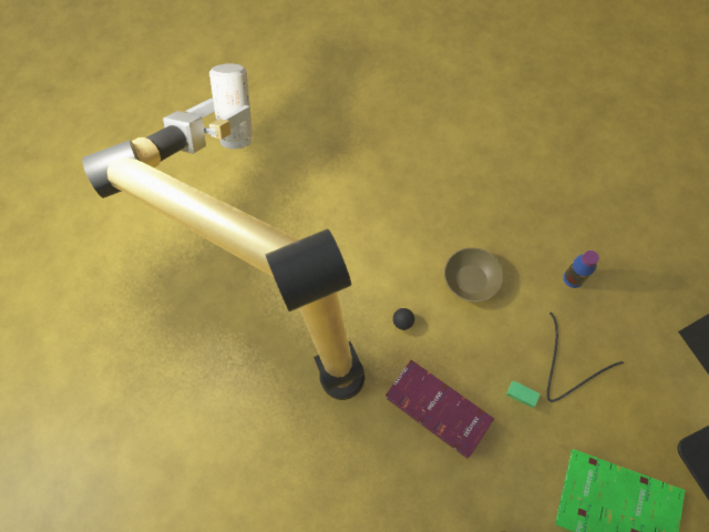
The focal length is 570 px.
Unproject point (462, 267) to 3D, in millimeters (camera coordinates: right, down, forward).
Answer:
(242, 4, 1269)

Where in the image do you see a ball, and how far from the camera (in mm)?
(403,318), 1185 mm

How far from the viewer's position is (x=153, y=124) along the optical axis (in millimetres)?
1468

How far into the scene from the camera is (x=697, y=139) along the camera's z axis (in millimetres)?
1375

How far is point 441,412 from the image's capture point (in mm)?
1113

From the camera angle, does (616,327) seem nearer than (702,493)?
No

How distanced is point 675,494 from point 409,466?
0.498m

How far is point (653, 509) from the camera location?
105.5 centimetres

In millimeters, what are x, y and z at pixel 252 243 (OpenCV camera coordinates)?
(-120, -27, 664)

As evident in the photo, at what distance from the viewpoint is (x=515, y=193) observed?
4.397 ft

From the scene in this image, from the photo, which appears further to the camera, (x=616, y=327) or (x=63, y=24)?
(x=63, y=24)

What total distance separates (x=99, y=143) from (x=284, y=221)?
1.781 feet

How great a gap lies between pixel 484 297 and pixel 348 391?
35.5cm

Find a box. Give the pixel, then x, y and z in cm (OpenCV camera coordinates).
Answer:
(439, 408), at (16.7, 28.1, 111.7)

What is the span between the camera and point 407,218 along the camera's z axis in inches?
52.26

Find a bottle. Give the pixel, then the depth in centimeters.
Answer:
(581,269), 116.5 centimeters

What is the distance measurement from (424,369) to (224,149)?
2.444ft

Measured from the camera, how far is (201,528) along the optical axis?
3.575 ft

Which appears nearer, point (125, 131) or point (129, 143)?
point (129, 143)

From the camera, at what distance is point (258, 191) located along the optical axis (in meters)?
1.376
